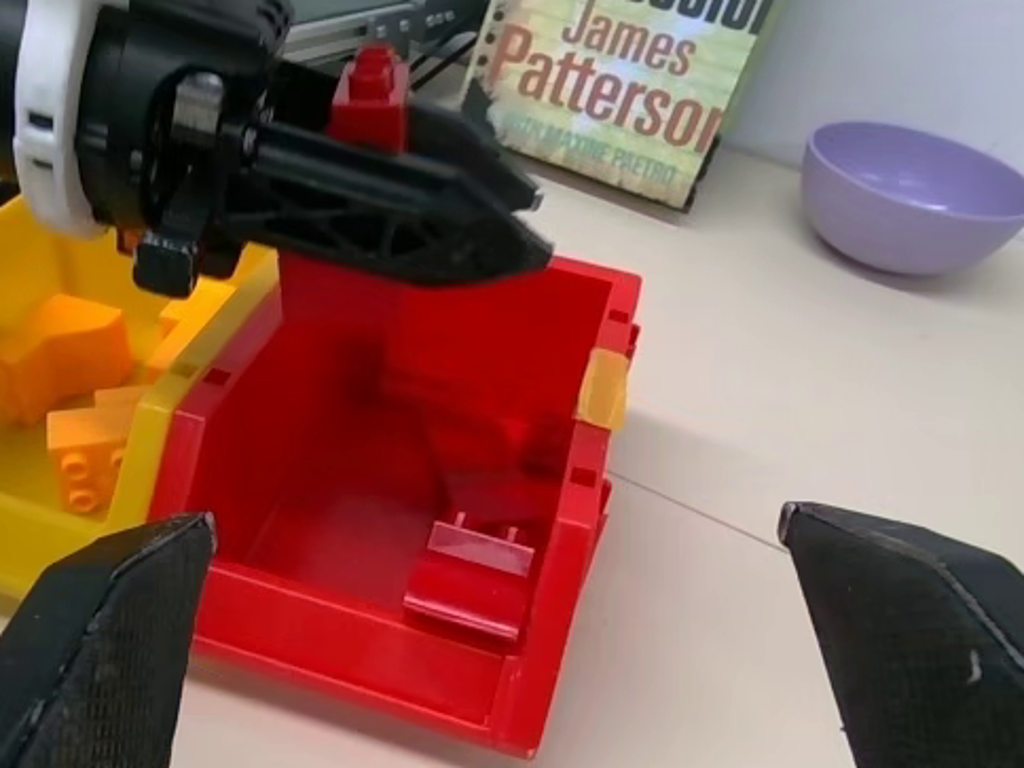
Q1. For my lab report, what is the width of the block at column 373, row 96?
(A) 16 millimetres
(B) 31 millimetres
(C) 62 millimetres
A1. A

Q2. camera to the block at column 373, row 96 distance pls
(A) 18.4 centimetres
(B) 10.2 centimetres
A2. A

